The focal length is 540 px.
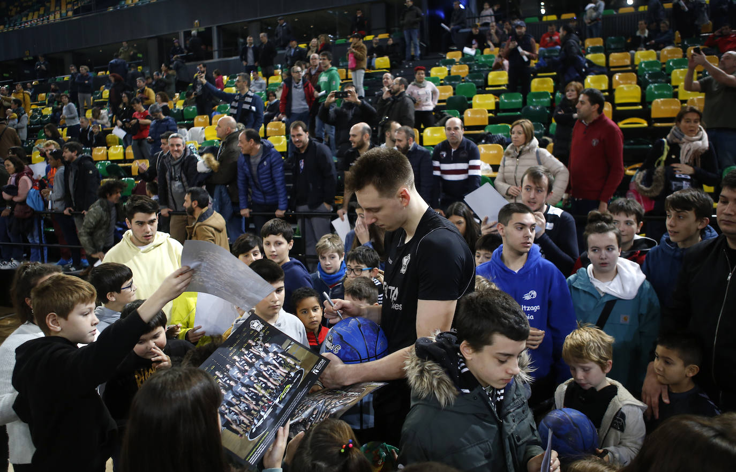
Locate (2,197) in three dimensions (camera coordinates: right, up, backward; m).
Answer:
(-5.89, 0.61, -8.71)

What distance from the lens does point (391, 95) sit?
8047 mm

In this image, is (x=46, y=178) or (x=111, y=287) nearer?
(x=111, y=287)

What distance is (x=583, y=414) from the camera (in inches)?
94.4

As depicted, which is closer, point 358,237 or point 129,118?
point 358,237

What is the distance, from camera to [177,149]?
279 inches

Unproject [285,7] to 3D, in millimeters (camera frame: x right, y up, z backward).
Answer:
(-3075, 8533, -20172)

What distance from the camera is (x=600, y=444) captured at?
263 cm

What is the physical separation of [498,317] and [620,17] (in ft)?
50.1

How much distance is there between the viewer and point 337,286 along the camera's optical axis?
434 centimetres

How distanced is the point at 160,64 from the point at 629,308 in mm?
23538

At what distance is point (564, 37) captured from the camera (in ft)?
30.6

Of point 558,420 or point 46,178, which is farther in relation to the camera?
point 46,178

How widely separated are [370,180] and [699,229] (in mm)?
2241

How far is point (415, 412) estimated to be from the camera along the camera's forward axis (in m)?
1.79

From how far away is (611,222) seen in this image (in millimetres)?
3723

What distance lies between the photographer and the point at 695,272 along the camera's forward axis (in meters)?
2.57

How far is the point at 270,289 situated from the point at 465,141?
4.52 m

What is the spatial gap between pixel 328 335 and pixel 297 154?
4793 millimetres

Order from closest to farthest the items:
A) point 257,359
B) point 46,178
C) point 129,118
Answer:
point 257,359, point 46,178, point 129,118

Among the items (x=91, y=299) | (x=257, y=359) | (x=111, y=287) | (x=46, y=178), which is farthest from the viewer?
(x=46, y=178)

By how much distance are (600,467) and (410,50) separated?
1372 cm

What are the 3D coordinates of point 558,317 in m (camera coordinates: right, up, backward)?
(1.11, -0.48, -3.15)
